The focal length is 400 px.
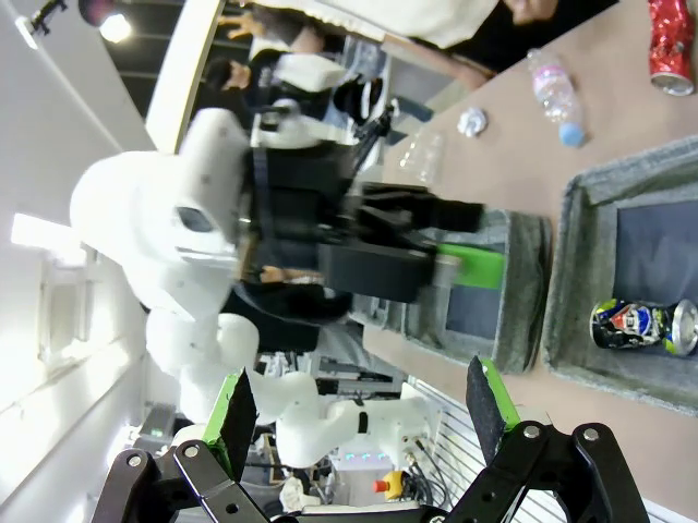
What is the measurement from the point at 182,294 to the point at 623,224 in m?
0.455

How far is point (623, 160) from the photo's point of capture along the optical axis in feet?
1.001

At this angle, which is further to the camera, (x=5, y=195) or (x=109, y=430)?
(x=109, y=430)

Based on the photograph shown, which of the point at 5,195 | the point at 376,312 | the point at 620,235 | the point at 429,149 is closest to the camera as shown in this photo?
the point at 620,235

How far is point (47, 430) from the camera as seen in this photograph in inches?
79.10

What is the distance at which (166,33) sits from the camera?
4.738 metres

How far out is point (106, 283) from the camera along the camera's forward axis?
3451 millimetres

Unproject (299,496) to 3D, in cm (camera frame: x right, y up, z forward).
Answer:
(-41.7, -203.5, 320.2)

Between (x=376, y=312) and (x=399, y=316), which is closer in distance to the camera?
(x=399, y=316)

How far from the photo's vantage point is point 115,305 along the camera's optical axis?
374.7 centimetres

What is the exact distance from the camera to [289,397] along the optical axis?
88.2 cm

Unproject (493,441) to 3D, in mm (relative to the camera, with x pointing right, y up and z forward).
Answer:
(44, -50, 105)

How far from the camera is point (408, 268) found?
0.215 metres

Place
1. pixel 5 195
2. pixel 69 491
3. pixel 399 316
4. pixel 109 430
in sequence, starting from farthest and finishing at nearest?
pixel 109 430 > pixel 69 491 > pixel 5 195 > pixel 399 316

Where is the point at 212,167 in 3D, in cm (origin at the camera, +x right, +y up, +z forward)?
(-7.5, 5.9, 21.2)

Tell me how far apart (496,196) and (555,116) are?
19.7 centimetres

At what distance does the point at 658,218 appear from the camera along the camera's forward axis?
0.323 meters

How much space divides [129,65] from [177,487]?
6339 millimetres

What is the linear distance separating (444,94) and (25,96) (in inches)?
103.51

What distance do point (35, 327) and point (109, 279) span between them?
1.613 metres

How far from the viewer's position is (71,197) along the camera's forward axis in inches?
98.19

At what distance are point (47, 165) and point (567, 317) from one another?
9.324ft

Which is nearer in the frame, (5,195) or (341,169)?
(341,169)
